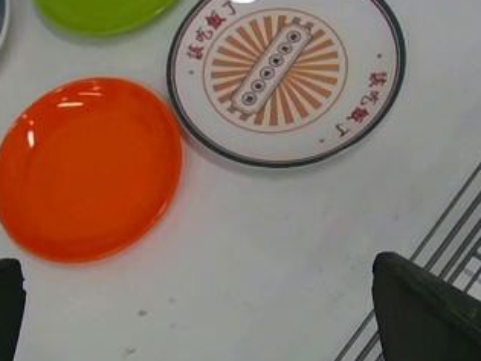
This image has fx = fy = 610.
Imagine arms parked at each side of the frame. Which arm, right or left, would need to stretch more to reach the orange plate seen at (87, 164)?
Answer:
right
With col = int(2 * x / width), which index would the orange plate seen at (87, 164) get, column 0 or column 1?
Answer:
column 0
